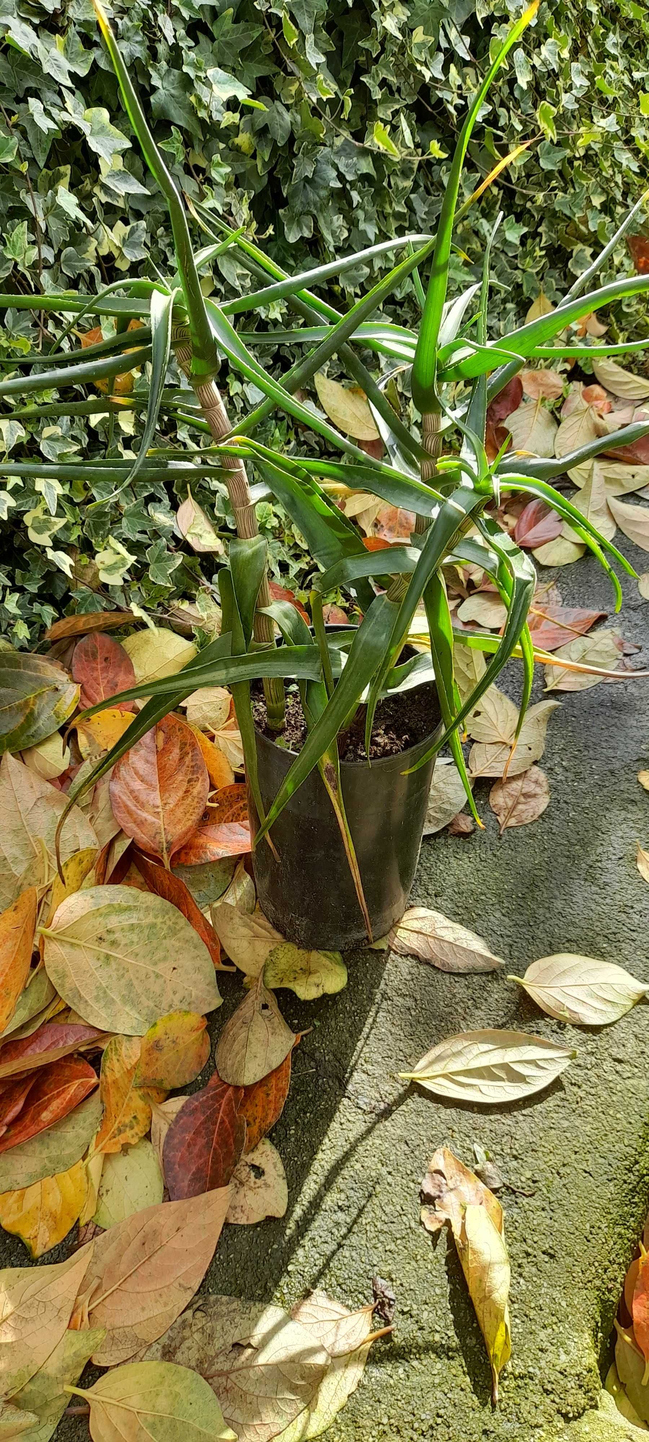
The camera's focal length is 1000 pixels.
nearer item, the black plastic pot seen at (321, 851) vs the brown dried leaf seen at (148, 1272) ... The brown dried leaf
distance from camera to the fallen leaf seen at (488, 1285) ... 63.9 centimeters
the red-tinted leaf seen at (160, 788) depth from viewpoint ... 82.7 centimeters
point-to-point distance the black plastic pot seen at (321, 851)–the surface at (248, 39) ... 73.9 centimeters
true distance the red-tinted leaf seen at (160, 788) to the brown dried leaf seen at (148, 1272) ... 35.2 centimeters
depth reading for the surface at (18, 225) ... 80.3 centimeters
